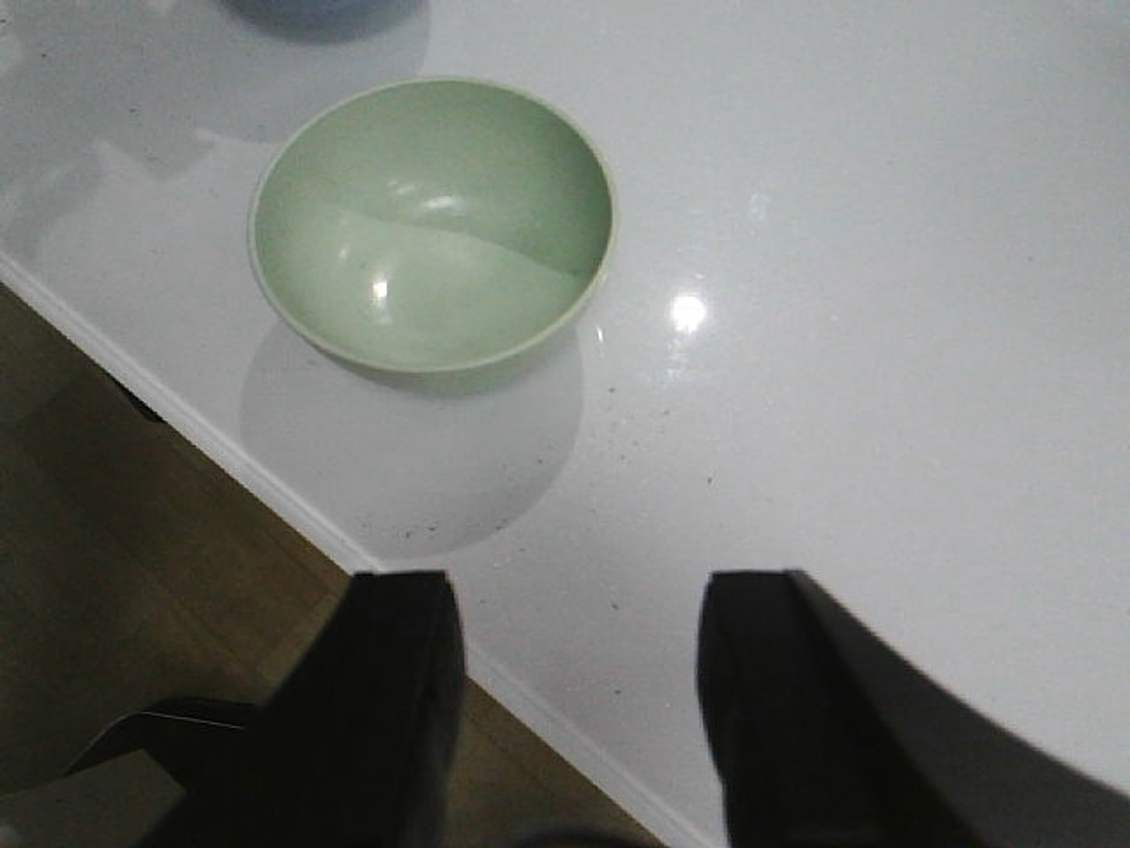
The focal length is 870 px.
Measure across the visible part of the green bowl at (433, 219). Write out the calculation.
True size ≈ 12.7 cm
Opposite edges: (251, 226), (611, 226)
Apparent size = 611 - 251 = 360 px
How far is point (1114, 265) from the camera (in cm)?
38.4
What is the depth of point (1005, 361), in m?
0.362
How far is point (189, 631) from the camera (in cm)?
113.3
